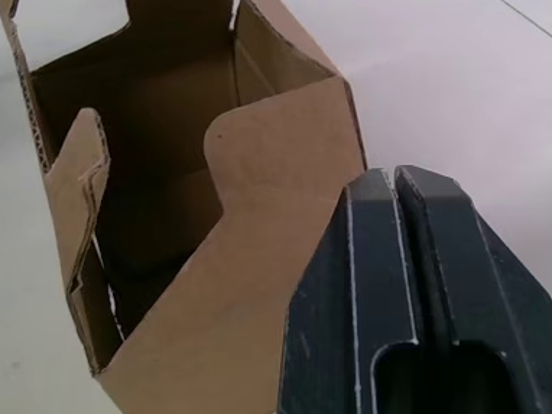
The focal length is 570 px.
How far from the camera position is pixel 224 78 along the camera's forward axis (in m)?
0.21

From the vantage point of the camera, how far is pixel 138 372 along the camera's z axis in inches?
5.22

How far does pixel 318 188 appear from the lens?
112mm

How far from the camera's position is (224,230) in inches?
4.41

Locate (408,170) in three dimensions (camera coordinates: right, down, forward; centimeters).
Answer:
(2.2, -0.6, 9.3)

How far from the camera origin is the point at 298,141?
0.361 ft

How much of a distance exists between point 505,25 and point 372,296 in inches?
10.65

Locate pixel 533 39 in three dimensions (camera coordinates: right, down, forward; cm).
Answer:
(13.4, -8.7, 27.6)

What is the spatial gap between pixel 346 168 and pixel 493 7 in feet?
0.77

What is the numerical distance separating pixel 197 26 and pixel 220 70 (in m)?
0.02

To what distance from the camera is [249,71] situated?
0.19 metres

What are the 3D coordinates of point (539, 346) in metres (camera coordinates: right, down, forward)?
(0.028, 0.015, 0.058)

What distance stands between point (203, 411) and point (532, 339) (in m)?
0.11

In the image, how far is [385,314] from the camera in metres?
0.06

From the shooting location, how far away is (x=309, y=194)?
4.43 inches

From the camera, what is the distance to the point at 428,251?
0.221 ft
